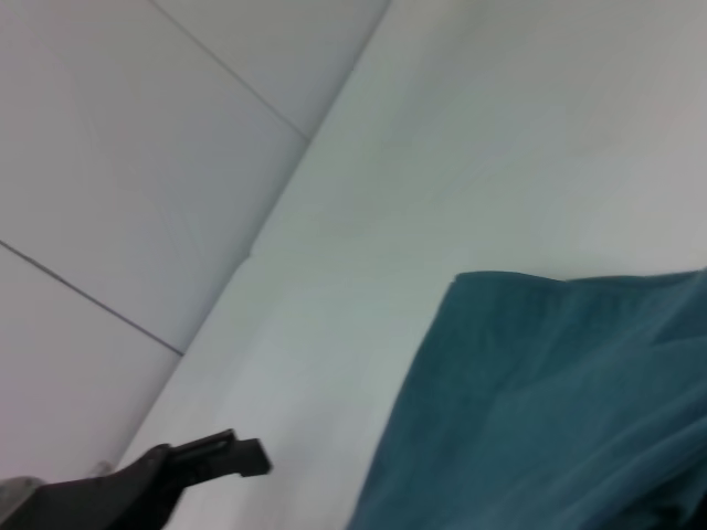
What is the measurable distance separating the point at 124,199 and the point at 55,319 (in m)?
0.175

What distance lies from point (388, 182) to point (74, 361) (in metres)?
0.452

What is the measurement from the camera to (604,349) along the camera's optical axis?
1.137 feet

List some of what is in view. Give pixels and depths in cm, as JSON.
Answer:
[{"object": "shirt", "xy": [552, 410], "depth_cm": 34.9}]

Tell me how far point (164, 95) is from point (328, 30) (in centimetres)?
30.8

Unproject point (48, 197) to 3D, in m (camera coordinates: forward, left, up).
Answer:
(0.830, 0.383, 0.087)

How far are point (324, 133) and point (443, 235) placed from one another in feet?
1.652

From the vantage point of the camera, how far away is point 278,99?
3.376 feet

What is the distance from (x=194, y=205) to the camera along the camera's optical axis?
939mm

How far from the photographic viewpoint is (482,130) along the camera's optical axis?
61.6cm

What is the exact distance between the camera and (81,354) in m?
0.839

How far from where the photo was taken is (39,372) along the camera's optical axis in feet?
2.657

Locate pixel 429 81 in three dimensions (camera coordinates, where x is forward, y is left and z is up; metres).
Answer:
(0.797, -0.082, 0.222)

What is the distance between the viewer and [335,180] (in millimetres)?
846

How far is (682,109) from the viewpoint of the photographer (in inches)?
16.69

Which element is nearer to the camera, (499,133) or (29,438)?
(499,133)

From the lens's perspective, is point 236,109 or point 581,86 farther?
point 236,109

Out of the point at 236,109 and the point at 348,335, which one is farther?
the point at 236,109
